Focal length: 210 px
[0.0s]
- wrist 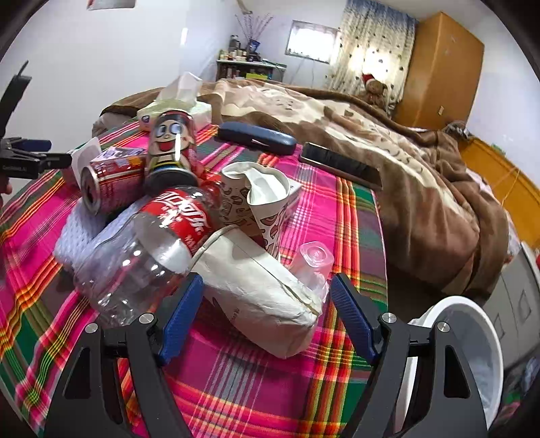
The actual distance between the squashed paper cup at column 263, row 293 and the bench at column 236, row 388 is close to 0.07 m.
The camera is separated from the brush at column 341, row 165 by 0.34 m.
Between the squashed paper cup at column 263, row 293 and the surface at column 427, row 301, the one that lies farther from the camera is the surface at column 427, row 301.
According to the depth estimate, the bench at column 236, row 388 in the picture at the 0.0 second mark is 0.10 m from the camera.
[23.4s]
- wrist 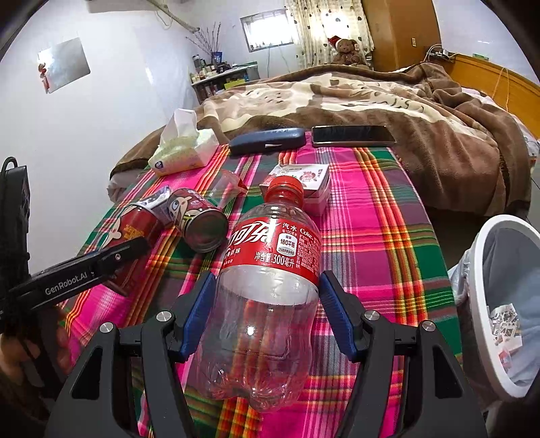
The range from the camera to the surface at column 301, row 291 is 0.10 m.
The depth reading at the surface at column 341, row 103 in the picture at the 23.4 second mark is 0.66 m.
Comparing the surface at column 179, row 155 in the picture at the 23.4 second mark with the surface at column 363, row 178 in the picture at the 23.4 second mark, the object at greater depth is the surface at column 179, row 155 in the picture at the 23.4 second mark.
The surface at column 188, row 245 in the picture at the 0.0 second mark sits 0.12 m from the camera.
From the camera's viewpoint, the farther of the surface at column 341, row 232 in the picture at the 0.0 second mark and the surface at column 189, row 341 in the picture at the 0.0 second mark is the surface at column 341, row 232 in the picture at the 0.0 second mark.
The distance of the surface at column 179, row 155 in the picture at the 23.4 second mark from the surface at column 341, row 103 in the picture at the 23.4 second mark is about 0.64 m.
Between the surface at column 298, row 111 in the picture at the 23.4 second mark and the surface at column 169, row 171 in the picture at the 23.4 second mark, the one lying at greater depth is the surface at column 298, row 111 in the picture at the 23.4 second mark.
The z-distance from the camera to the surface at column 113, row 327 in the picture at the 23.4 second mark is 0.06 m.
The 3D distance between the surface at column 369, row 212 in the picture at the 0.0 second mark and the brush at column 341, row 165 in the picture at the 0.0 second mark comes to 0.11 m.
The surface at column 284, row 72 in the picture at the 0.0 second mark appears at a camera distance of 2.06 m.
